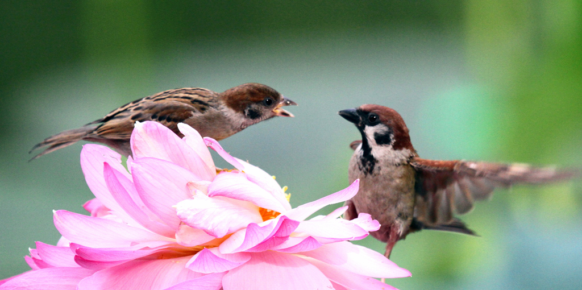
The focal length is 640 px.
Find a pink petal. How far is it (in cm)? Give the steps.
Pixel: (103, 231)
Opposite edges: (54, 223), (172, 241)
Span in the image = √((172 - 54)² + (241 - 223)²) = 119 px
Actual span ≈ 6.2 cm
Depth = focal length · actual span / span in the image = 640 · 6.2 / 119 = 33.3 cm
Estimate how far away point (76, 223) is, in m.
0.327
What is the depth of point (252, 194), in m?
0.326
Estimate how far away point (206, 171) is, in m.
0.347
